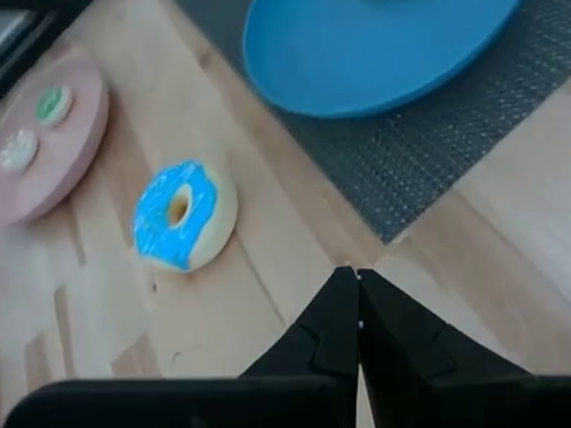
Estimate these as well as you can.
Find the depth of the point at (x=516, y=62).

23.9 cm

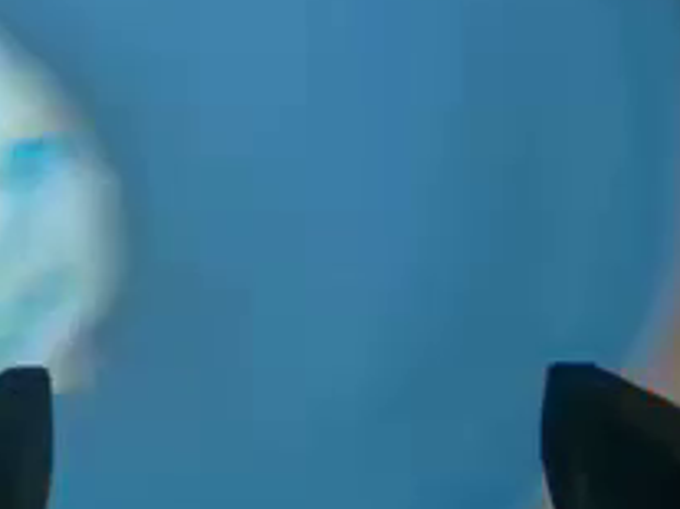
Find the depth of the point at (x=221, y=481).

22.1 cm

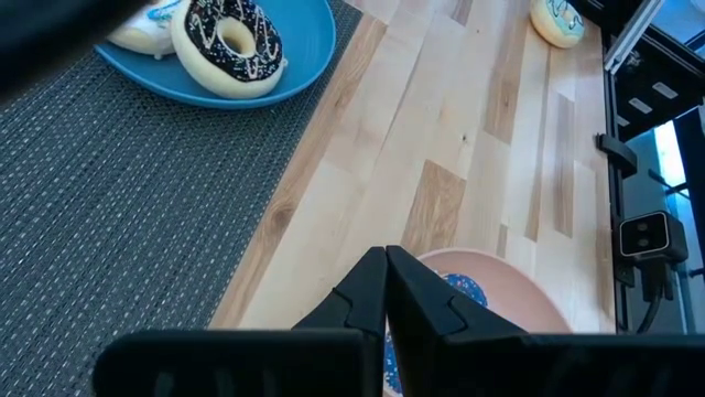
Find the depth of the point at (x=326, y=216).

27.7 cm

